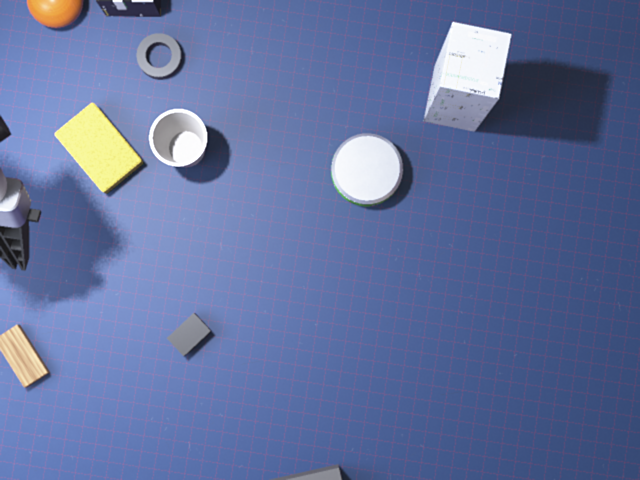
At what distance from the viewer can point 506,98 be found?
1544mm

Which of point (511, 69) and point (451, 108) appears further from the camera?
point (511, 69)

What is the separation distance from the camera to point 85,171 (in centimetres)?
151.2

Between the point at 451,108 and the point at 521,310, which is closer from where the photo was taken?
the point at 451,108

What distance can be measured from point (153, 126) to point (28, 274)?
246 mm

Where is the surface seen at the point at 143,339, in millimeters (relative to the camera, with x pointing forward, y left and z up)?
(1522, 213, -120)

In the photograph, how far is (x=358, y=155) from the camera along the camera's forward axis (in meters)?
1.503

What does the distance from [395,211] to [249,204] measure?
0.177 metres

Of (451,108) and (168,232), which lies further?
(168,232)

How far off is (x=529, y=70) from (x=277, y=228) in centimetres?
36.4

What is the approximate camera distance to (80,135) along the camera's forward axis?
1513 mm

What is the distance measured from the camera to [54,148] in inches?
60.62

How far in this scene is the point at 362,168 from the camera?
59.14 inches

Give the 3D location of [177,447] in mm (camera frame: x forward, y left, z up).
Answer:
(1512, 170, -248)

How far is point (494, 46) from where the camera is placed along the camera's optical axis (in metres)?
1.330

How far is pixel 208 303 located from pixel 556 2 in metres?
0.563

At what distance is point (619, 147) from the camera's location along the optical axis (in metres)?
1.539
